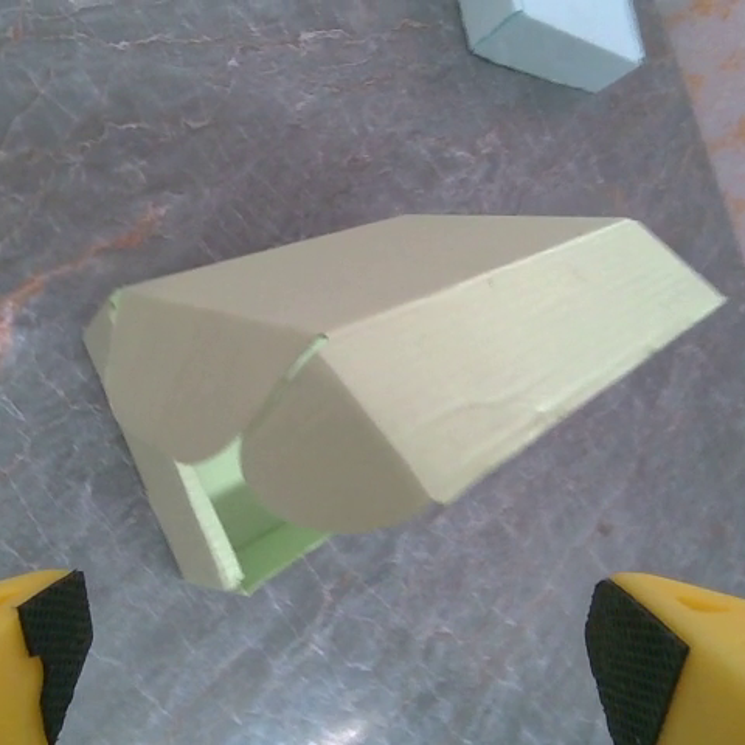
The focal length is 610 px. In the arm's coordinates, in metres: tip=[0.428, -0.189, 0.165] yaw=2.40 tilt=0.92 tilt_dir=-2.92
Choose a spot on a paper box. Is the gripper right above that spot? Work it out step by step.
Paper box: at (312, 388)
Spot straight below the gripper: (88, 567)
Gap right in the image ≈ 0.010 m
Gap up in the image ≈ 0.039 m
Image right, in the arm's axes = (cos(yaw), sin(yaw)) = (cos(2.40), sin(2.40)) = (-0.737, 0.675)
Image up, in the arm's axes = (-sin(yaw), cos(yaw)) = (-0.675, -0.737)
Move = gap right × image right + gap up × image up = 0.010 × (-0.737, 0.675) + 0.039 × (-0.675, -0.737) = (-0.034, -0.022) m
Goal = tip + move = (0.428, -0.189) + (-0.034, -0.022) = (0.394, -0.211) m
Distance to move = √((-0.034)² + (-0.022)²) = 0.040 m
Lined up (within 0.02 m)? 0.040 ≥ 0.02, so no
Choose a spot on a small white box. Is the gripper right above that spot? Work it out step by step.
Small white box: at (570, 42)
Spot straight below the gripper: (88, 567)
Gap right in the image ≈ 0.271 m
Gap up in the image ≈ 0.331 m
Image right, in the arm's axes = (cos(yaw), sin(yaw)) = (cos(2.40), sin(2.40)) = (-0.737, 0.675)
Image up, in the arm's axes = (-sin(yaw), cos(yaw)) = (-0.675, -0.737)
Move = gap right × image right + gap up × image up = 0.271 × (-0.737, 0.675) + 0.331 × (-0.675, -0.737) = (-0.423, -0.061) m
Goal = tip + move = (0.428, -0.189) + (-0.423, -0.061) = (0.005, -0.250) m
Distance to move = √((-0.423)² + (-0.061)²) = 0.427 m
Lined up (within 0.02 m)? 0.427 ≥ 0.02, so no
